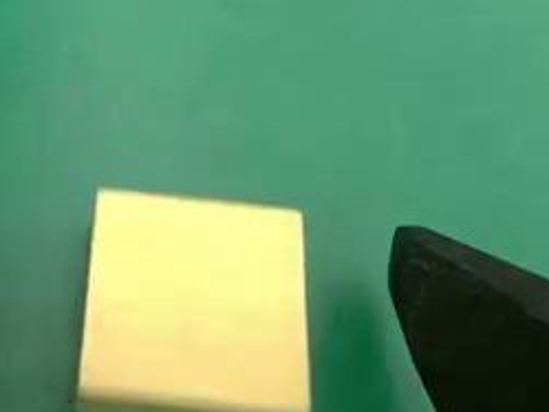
Which is farther out, the yellow block seen at [192, 305] or pixel [424, 25]? Pixel [424, 25].
Which is farther out, pixel [49, 402] or pixel [406, 51]? Pixel [406, 51].
Which is farther out, pixel [177, 324] or pixel [475, 153]? Pixel [475, 153].
